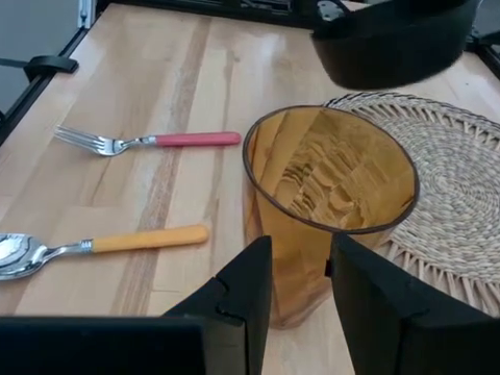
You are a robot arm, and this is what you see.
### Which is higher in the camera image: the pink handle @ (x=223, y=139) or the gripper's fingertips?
The pink handle @ (x=223, y=139) is higher in the camera image.

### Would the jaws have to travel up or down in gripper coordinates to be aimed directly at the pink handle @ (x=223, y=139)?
Shift down.

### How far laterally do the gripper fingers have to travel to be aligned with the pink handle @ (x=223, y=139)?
6.0cm left or so.

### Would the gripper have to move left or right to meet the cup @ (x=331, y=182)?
For the cup @ (x=331, y=182), it's right.

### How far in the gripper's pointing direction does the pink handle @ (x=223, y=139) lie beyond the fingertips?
Around 29.2cm forward.

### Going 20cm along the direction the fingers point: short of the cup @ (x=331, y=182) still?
No.

